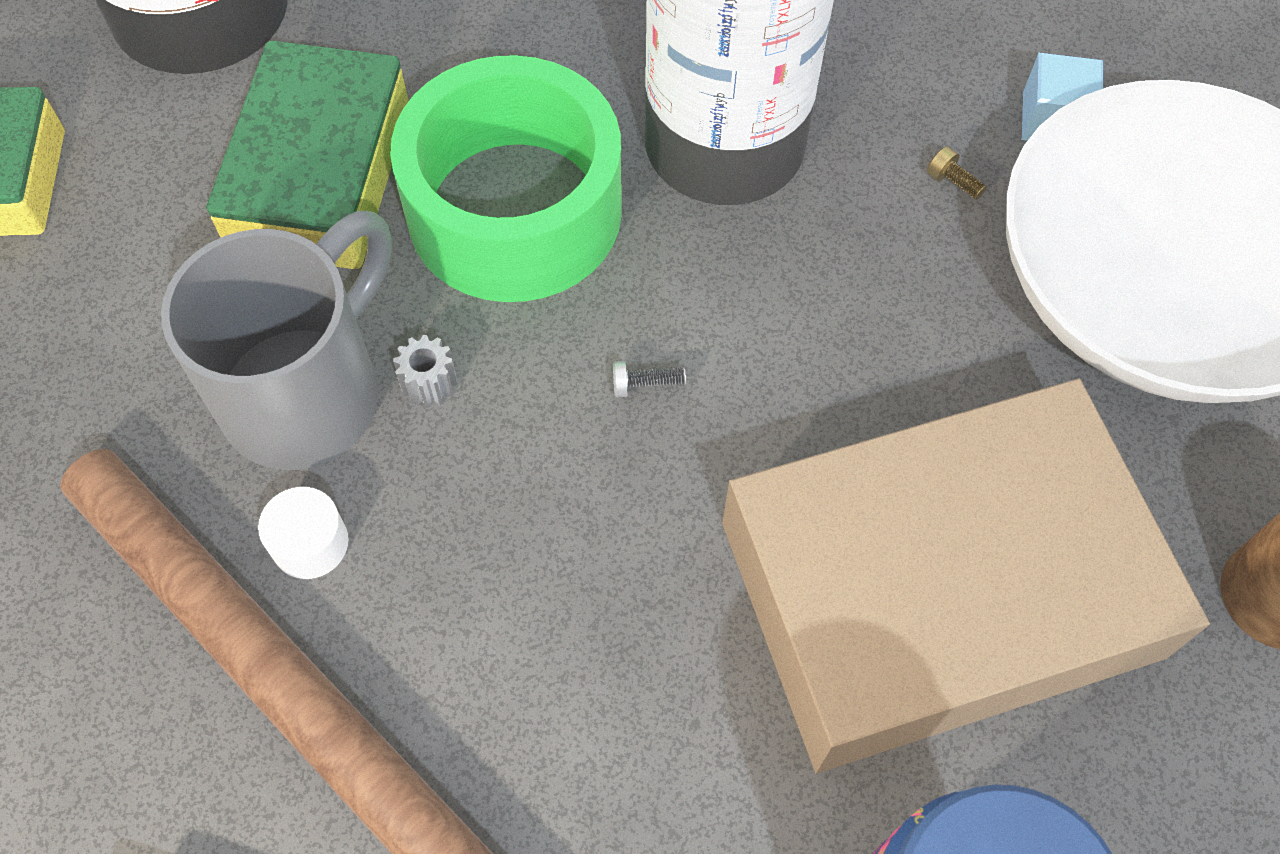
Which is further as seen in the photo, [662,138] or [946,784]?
[662,138]

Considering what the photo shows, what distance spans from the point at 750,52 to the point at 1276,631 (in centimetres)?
29.9

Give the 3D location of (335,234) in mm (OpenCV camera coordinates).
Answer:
(-119, -75, 517)

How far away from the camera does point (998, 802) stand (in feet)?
1.126

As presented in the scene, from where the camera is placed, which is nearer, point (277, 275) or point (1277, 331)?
point (277, 275)

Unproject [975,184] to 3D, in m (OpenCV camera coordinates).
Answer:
(0.152, -0.110, 0.599)

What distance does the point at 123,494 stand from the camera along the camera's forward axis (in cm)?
51.3

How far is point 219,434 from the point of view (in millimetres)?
552

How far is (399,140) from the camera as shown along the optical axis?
56.1 cm

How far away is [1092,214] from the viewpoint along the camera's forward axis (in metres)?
0.599

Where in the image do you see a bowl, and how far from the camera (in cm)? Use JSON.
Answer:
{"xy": [1157, 237], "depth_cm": 59.5}

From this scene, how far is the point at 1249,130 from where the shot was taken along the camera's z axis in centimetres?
58.6

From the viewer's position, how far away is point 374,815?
18.17 inches

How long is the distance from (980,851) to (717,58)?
318 millimetres

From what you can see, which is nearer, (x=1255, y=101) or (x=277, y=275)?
(x=277, y=275)

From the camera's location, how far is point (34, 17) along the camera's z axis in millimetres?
654

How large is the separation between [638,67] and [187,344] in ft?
0.855

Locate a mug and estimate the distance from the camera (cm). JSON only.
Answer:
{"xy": [270, 325], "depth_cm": 56.2}

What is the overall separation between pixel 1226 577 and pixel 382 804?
1.095 feet
